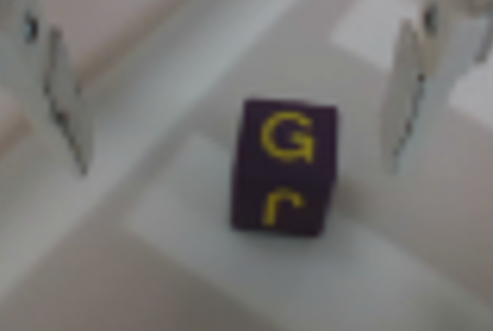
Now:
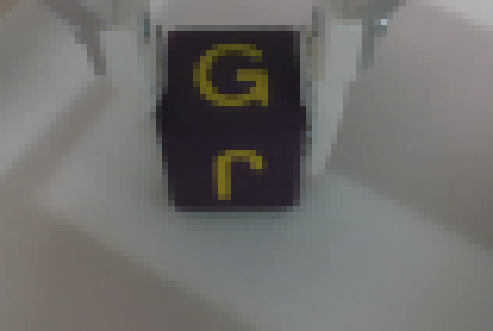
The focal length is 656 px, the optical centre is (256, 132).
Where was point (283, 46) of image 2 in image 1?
[324, 119]
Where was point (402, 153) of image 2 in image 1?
[401, 202]
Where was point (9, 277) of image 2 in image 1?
[106, 277]
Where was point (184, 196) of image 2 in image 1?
[240, 224]
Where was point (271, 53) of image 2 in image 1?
[315, 124]
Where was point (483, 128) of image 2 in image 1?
[462, 187]
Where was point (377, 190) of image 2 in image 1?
[382, 229]
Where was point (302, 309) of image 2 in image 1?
[325, 314]
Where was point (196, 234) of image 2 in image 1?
[246, 253]
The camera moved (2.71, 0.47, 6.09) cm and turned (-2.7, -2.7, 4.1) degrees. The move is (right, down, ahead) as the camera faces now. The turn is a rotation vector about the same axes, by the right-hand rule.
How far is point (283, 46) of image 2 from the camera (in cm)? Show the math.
In image 1: (324, 119)
Lens distortion: small
Without the rotation = (324, 119) rotated by (2.7, 2.7, -4.1) degrees = (353, 82)
Disparity in x = 353 - 283 = 70 px
Pixels from centre = 353 - 256 = 97 px
Depth = (focal length * move right - pixels from centre * move ahead) / disparity = (656 * 2.71 - 97 * 6.09) / 70 = (1777.76 - 590.73) / 70 = 1187.03 / 70 = 17.0 cm
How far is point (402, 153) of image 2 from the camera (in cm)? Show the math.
In image 1: (401, 202)
Lens distortion: small
Without the rotation = (401, 202) rotated by (2.7, 2.7, -4.1) degrees = (437, 160)
Disparity in x = 437 - 402 = 35 px
Pixels from centre = 437 - 256 = 181 px
Depth = (focal length * move right - pixels from centre * move ahead) / disparity = (656 * 2.71 - 181 * 6.09) / 35 = (1777.76 - 1102.29) / 35 = 675.47 / 35 = 19.3 cm
